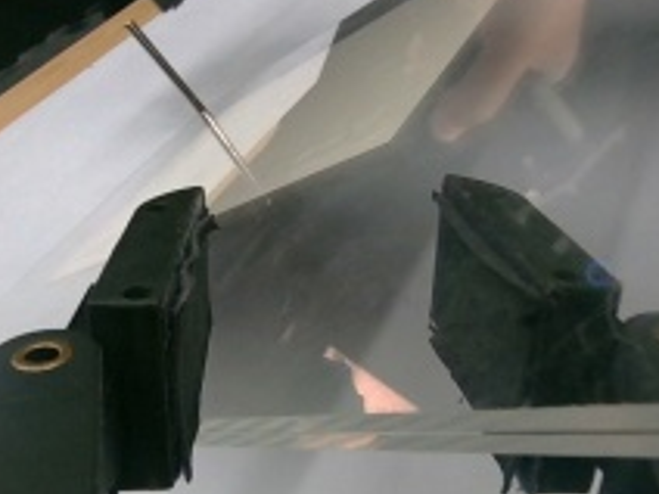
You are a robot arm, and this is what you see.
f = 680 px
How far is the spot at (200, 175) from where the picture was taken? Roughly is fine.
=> 36 cm.
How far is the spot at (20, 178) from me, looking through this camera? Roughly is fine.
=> 40 cm.
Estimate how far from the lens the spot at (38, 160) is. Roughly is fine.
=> 41 cm.
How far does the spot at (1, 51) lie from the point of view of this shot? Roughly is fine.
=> 233 cm.
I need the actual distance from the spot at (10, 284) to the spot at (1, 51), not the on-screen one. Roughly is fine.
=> 236 cm.
